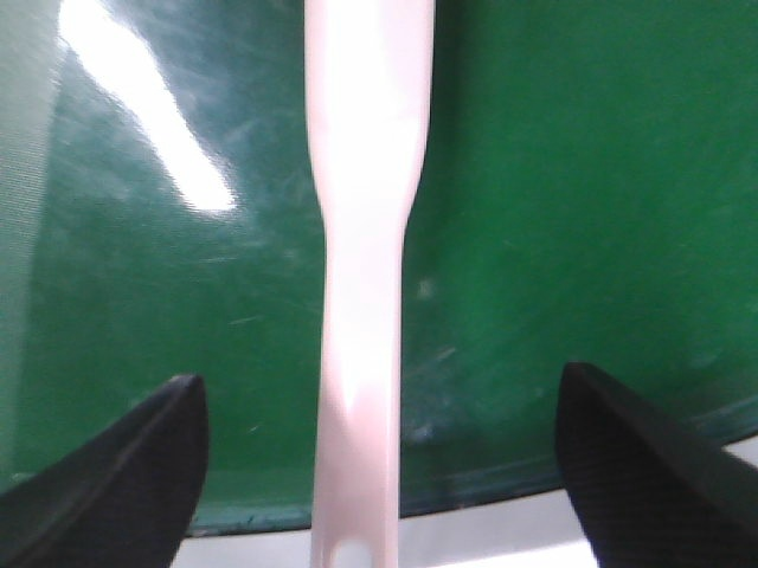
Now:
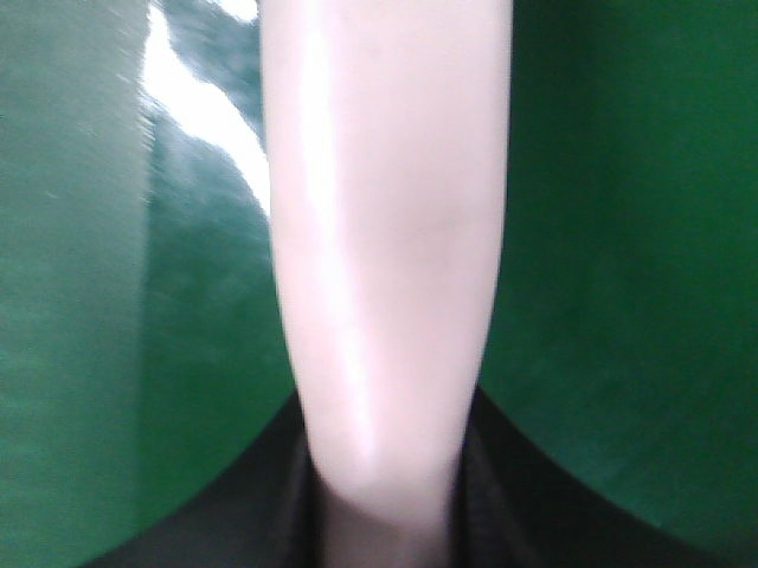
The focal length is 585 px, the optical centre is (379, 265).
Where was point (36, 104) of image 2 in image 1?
out of view
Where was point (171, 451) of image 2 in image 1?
[56, 296]
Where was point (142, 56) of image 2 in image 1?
out of view
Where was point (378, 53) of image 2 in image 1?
out of view
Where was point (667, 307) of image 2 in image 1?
[553, 187]
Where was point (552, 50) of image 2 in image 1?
out of view
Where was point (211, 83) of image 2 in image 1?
out of view
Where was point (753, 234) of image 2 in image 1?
[631, 127]
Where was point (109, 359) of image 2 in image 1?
out of view
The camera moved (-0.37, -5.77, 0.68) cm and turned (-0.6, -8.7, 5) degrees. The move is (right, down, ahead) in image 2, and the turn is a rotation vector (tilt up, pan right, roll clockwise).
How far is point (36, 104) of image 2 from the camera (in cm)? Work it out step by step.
Match in image 1: out of view, so can't triangulate
Estimated depth ≈ 22.9 cm
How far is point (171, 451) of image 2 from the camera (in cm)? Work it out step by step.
Match in image 1: (56, 296)
Lens distortion: small
Without the rotation = (56, 296) rotated by (0.6, 8.7, -5) degrees = (167, 310)
Parallax in y = 310 − 451 = -141 px
Pixels from centre = 310 − 265 = 45 px
Depth = (focal length × move down − pixels from centre × move ahead) ÷ parallax = (585 × (-5.77) − 45 × 0.68) ÷ (-141) = (-3375.45 − 30.6) ÷ (-141) = -3406.05 ÷ (-141) = 24.2 cm
